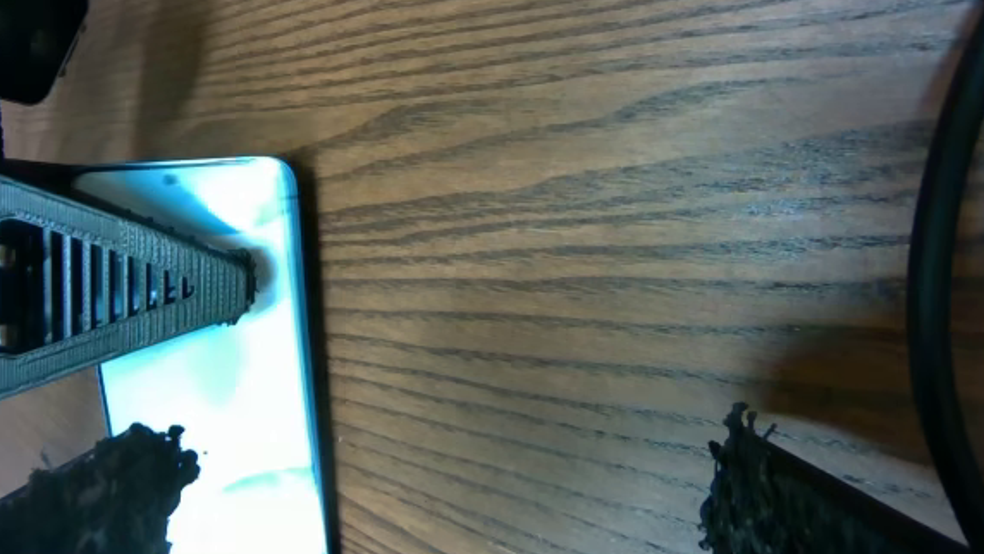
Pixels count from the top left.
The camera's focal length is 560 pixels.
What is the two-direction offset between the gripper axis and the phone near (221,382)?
Left 7.9 centimetres; down 4.8 centimetres
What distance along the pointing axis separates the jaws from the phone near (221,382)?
8.2 centimetres
